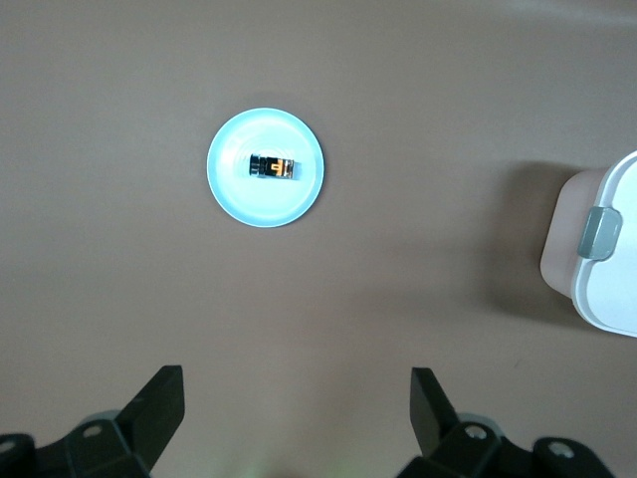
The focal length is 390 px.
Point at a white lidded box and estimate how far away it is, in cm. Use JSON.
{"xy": [609, 285], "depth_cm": 48.4}
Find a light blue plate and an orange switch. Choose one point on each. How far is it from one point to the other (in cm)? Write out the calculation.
Light blue plate: pixel (234, 196), depth ≈ 62.6 cm
Orange switch: pixel (272, 166), depth ≈ 58.9 cm
Gap in the image plane ≈ 7.8 cm
Depth gap = 62.6 - 58.9 = 3.7 cm
Straight-line distance = sqrt(gap in the image plane^2 + depth gap^2) = sqrt(7.8^2 + 3.7^2) = 8.6 cm
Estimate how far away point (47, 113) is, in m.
0.62
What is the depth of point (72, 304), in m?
0.67
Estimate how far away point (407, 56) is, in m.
0.60
